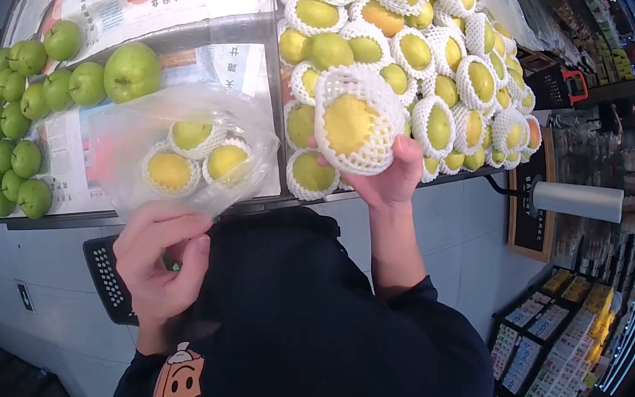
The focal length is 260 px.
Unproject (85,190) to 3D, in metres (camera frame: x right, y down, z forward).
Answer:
(-0.417, -0.004, 0.333)

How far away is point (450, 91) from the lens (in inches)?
15.35

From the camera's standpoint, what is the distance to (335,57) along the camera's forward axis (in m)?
0.317

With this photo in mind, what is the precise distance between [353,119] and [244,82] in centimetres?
25.5

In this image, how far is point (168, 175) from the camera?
1.092 ft

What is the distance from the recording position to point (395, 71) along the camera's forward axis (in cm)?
38.2

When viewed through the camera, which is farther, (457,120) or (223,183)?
(457,120)

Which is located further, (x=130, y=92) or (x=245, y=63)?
(x=245, y=63)

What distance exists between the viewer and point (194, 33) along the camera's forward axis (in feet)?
1.052

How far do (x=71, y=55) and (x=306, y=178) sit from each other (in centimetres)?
47.7

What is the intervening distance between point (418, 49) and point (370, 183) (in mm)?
252

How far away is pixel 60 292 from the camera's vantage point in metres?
0.870

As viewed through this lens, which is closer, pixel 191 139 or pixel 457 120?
pixel 191 139

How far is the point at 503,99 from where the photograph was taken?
1.409ft

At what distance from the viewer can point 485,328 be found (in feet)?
6.062

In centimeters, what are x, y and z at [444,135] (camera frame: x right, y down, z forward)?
(22.1, -10.1, 39.9)

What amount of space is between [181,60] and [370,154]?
1.180 ft

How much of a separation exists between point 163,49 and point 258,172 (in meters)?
0.279

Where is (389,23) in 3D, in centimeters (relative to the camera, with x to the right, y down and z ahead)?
(12.7, -27.4, 33.9)

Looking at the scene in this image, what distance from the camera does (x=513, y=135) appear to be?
1.403ft

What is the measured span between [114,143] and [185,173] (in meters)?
0.142
